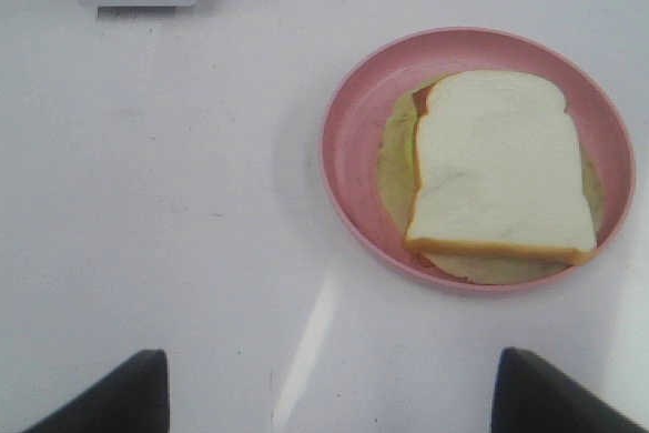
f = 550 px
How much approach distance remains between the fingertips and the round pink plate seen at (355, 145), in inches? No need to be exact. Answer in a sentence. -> Counting only the direction the gripper points, the round pink plate seen at (355, 145) is ahead of the jaw tips by 12 inches.
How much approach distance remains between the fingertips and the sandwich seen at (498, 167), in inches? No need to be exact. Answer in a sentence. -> Counting only the direction the gripper points, the sandwich seen at (498, 167) is ahead of the jaw tips by 9 inches.
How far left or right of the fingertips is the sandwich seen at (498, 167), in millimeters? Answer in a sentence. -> Lining my fingers up with the sandwich seen at (498, 167) takes a sideways move of 106 millimeters right.
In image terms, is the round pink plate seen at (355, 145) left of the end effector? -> No
